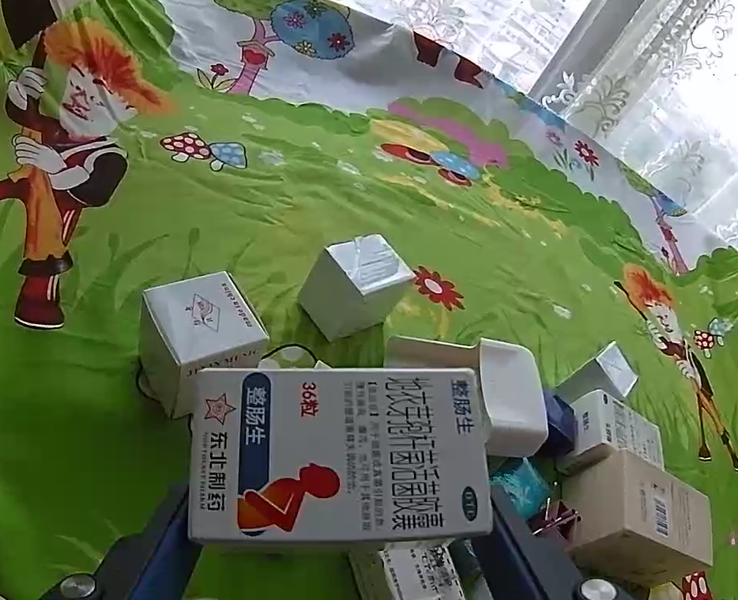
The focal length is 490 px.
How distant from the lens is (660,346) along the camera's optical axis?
44.6cm

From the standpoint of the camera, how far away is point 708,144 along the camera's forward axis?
620mm

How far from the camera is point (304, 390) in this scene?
0.108 m

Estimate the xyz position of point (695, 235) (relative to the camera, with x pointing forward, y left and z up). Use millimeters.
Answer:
(609, -490, 111)

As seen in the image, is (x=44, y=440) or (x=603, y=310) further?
(x=603, y=310)

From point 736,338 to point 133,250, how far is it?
656mm

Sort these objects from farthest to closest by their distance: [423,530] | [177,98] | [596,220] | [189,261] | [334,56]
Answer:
[596,220]
[334,56]
[177,98]
[189,261]
[423,530]

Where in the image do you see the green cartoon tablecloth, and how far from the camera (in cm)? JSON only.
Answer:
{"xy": [29, 386], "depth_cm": 17.1}

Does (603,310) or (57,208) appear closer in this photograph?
(57,208)

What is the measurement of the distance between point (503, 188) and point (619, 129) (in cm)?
31.3

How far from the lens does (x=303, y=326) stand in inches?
10.19

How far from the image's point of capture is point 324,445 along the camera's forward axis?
101 mm

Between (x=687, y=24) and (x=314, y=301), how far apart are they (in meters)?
0.668

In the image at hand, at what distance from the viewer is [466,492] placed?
0.322ft

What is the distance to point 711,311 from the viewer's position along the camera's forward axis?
20.74 inches

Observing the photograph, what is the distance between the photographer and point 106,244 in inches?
9.47

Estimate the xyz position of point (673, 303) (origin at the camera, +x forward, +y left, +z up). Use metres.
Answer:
(0.539, -0.391, 0.007)

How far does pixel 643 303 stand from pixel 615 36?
38.4 centimetres
